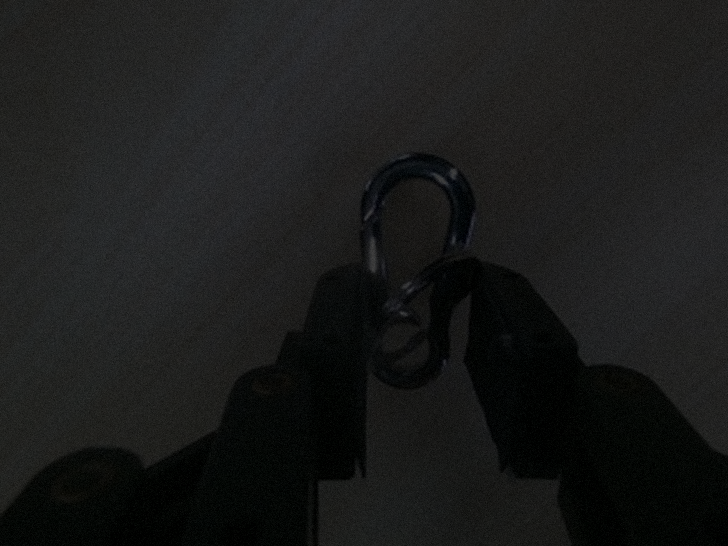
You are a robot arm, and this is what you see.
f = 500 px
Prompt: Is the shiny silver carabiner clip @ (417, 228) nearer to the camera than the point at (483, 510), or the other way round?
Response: The shiny silver carabiner clip @ (417, 228)

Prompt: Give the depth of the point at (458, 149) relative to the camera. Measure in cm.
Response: 11.8 centimeters

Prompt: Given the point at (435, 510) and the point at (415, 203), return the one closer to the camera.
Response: The point at (415, 203)

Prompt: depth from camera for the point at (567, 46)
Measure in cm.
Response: 11.4 centimeters

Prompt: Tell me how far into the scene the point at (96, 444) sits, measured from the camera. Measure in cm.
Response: 12.8 centimeters

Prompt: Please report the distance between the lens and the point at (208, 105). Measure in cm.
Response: 11.3 centimeters

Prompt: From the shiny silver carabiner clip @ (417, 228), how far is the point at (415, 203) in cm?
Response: 1.1 centimeters

